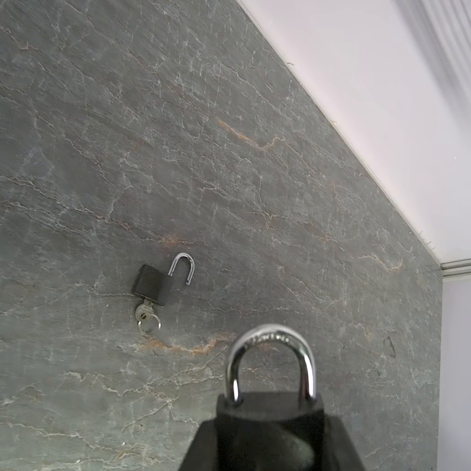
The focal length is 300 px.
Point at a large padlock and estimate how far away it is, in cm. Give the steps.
Location: (269, 424)
Opposite edges: (216, 414), (323, 414)
Span in the image = 323 − 216 = 107 px
Actual span ≈ 3.1 cm
Distance from the camera = focal length × actual span / span in the image = 300 × 3.1 / 107 = 8.7 cm
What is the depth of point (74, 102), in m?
0.28
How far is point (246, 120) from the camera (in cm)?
42.2
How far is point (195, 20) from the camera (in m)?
0.39
